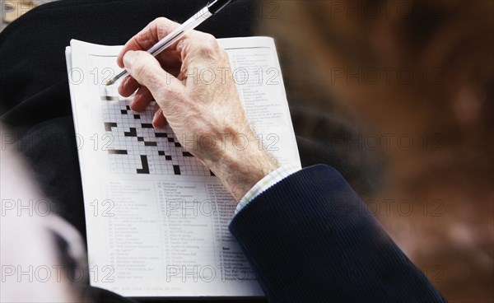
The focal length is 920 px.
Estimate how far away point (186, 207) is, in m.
0.851
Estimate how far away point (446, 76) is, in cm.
89.9
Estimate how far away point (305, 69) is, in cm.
100.3
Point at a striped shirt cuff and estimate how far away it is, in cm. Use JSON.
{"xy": [267, 184], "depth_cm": 83.1}
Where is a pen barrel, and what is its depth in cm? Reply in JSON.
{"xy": [180, 31], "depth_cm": 88.9}
